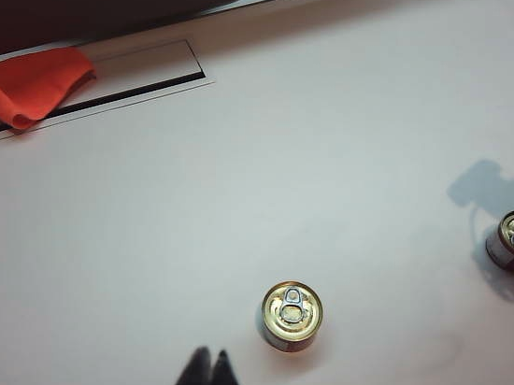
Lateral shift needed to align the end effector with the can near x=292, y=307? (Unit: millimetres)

right 39

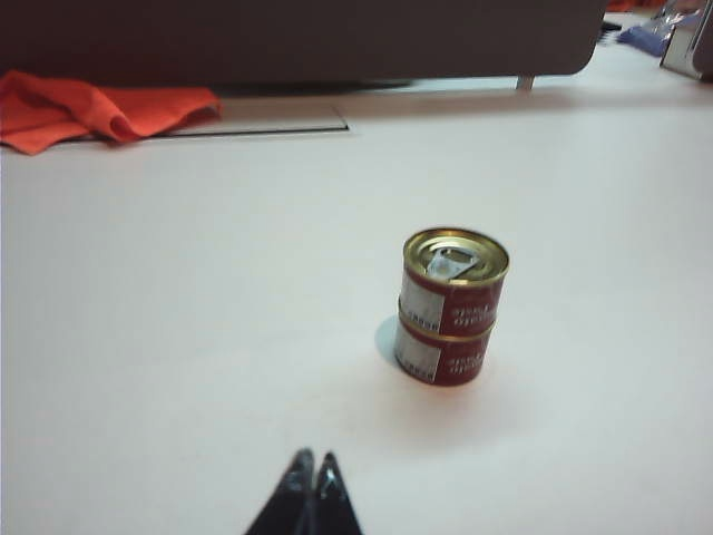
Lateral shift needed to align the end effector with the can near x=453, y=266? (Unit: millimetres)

right 51

